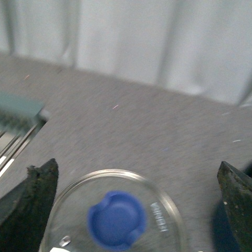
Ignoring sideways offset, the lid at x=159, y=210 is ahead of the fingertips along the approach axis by 105 mm.
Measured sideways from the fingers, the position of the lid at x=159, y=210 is 46 mm right.
